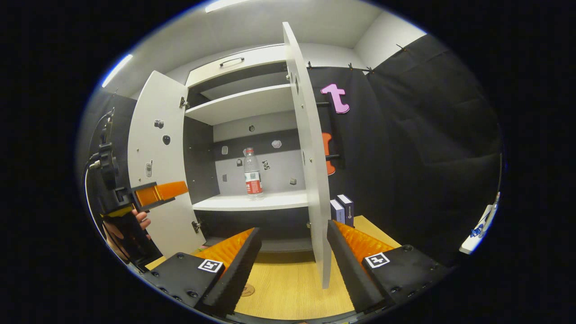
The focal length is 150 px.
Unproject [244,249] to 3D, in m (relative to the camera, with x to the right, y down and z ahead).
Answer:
(-0.036, 0.078, 0.096)

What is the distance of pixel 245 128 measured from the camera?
73.7 cm

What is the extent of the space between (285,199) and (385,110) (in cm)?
99.0

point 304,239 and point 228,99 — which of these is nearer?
point 228,99

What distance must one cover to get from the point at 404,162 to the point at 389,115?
394 mm

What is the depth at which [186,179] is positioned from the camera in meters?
0.495

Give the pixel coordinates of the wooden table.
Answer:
[283,288]

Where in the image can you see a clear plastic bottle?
(253,173)

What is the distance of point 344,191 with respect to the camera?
2.972 ft

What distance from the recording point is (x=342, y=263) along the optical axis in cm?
7.9

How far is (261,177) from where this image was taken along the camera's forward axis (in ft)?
2.456

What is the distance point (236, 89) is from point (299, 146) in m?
0.473

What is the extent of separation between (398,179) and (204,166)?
3.996 ft

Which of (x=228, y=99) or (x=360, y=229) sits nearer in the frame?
(x=228, y=99)

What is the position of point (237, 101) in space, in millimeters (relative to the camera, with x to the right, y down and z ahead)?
(-197, -286, 484)

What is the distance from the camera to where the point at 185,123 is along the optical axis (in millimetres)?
488

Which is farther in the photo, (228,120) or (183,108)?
(228,120)

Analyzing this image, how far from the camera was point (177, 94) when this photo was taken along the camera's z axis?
15.42 inches

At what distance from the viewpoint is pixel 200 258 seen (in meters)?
0.066
